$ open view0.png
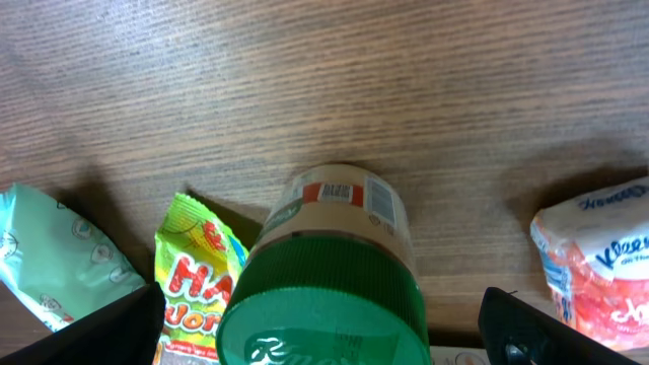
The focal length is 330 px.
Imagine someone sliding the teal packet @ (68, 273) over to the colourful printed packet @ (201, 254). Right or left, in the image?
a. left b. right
b. right

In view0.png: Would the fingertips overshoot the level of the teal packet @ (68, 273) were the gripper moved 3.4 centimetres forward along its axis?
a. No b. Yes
a. No

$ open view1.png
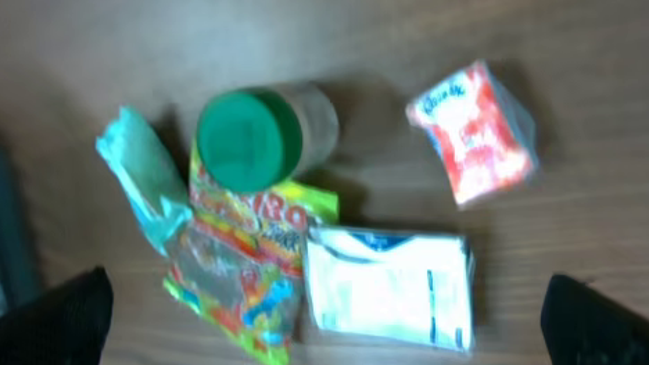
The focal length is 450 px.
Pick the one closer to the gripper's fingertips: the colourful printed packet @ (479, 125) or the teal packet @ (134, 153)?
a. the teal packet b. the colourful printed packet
b. the colourful printed packet

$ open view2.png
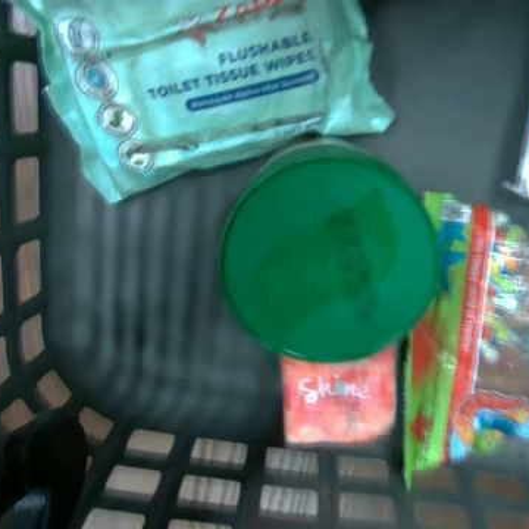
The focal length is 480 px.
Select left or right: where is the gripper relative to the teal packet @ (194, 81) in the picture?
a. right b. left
a. right

